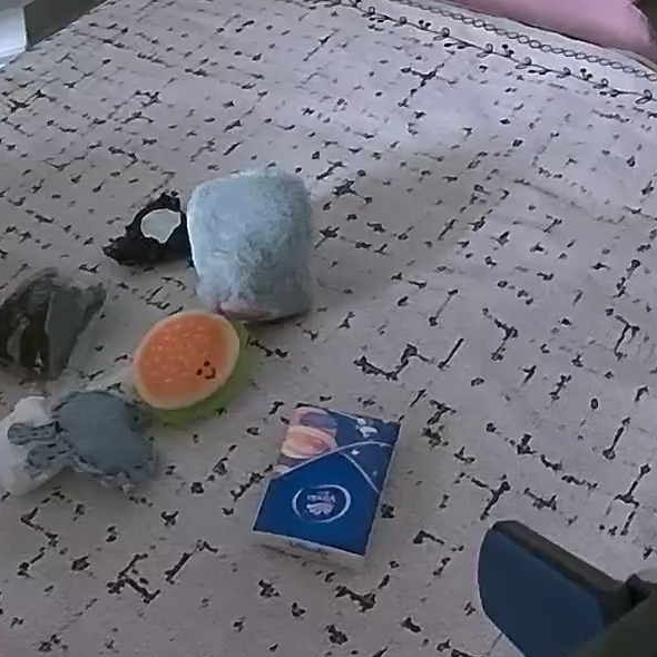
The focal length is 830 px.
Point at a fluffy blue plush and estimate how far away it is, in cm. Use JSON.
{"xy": [251, 231], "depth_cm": 42.2}
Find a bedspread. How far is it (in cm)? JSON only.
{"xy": [640, 321], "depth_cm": 42.2}
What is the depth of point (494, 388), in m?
0.41
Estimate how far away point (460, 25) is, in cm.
65.6
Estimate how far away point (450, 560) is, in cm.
35.2
